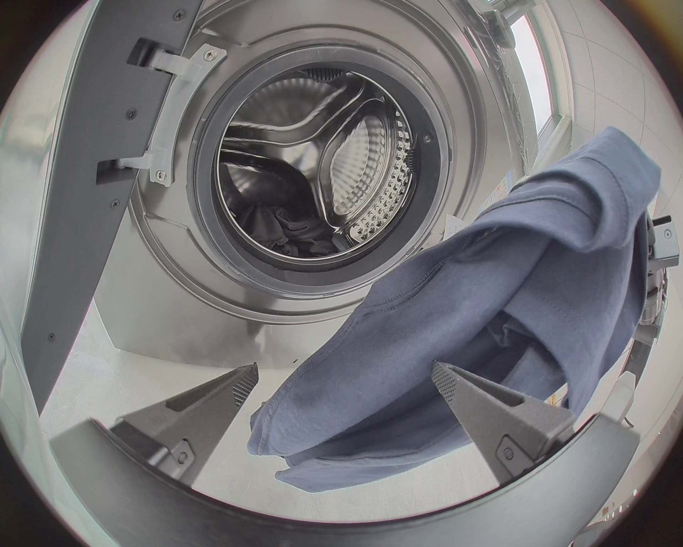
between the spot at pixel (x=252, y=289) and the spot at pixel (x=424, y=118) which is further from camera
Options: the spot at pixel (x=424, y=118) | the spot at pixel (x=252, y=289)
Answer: the spot at pixel (x=252, y=289)
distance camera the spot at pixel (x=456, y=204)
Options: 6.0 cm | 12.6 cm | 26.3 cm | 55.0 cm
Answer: 26.3 cm
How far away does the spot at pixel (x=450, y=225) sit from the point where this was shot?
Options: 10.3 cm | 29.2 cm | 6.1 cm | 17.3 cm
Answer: 29.2 cm
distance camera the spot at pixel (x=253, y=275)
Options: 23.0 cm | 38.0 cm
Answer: 23.0 cm
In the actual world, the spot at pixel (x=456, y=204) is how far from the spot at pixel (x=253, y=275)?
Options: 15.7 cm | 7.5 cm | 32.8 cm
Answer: 32.8 cm
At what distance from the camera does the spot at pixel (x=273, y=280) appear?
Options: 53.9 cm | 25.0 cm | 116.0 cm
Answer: 25.0 cm
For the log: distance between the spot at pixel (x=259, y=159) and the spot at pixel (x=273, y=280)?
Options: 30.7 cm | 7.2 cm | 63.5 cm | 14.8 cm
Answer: 30.7 cm
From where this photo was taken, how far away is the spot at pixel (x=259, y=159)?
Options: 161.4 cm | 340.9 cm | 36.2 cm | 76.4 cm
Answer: 36.2 cm
